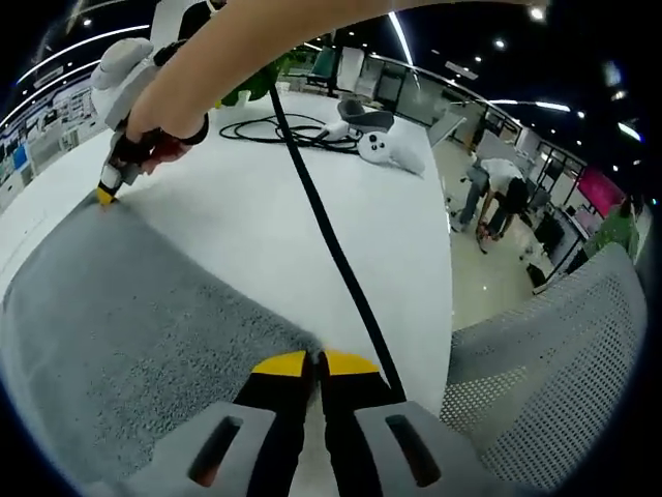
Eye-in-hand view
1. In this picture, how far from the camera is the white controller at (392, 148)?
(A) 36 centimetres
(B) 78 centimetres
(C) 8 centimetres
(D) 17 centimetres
A
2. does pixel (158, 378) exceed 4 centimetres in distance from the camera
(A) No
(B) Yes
B
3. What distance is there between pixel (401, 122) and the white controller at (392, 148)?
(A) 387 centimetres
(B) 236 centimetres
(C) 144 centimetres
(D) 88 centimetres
D
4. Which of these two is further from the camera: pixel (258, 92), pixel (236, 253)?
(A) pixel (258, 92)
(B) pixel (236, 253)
A
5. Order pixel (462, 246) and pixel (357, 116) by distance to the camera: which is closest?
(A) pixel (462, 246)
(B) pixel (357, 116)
B
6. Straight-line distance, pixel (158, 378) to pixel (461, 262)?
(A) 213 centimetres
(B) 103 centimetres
A
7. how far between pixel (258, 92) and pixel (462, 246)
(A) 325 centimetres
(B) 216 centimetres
B
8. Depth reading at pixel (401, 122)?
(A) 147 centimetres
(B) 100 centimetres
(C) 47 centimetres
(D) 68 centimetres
B
